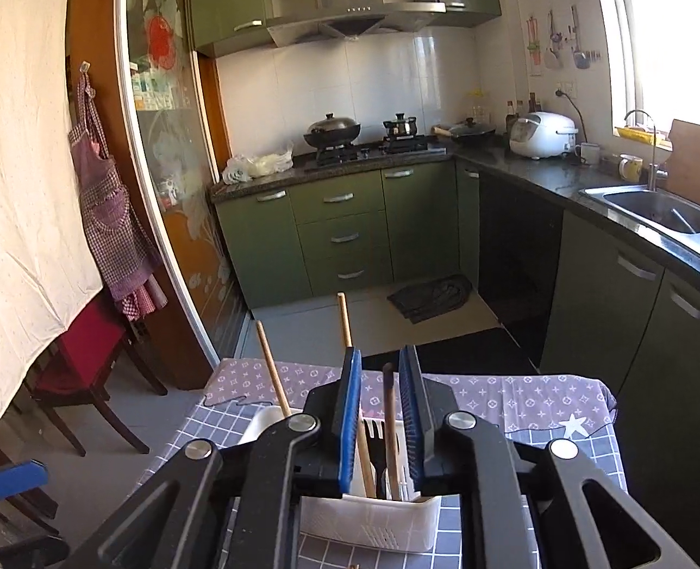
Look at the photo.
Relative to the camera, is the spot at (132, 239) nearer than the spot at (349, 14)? Yes
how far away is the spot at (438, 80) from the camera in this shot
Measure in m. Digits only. 1.83
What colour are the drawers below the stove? Green
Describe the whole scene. A robot gripper reaches over a table with a checked cloth, towards a white container of utensils. Behind it is a kitchen with a long dark counter, pots on a stove, a rice cooker and a sink by a bright window. On the left, an apron hangs near a glass door and a red chair stands beside a pale curtain.
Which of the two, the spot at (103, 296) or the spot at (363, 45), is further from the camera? spot at (363, 45)
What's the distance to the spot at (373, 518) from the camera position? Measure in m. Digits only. 0.18
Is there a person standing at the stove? No
